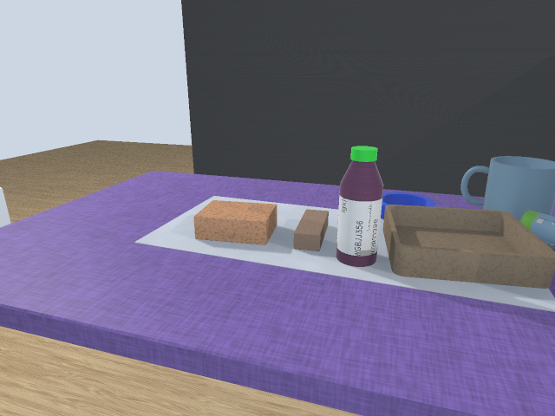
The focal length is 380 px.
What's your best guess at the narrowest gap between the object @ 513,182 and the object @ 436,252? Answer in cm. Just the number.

3.9

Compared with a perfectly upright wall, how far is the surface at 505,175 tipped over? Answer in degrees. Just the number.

1

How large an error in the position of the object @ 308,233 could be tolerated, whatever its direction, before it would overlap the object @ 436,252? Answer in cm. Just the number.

8.3

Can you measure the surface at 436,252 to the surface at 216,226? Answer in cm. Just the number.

28.5

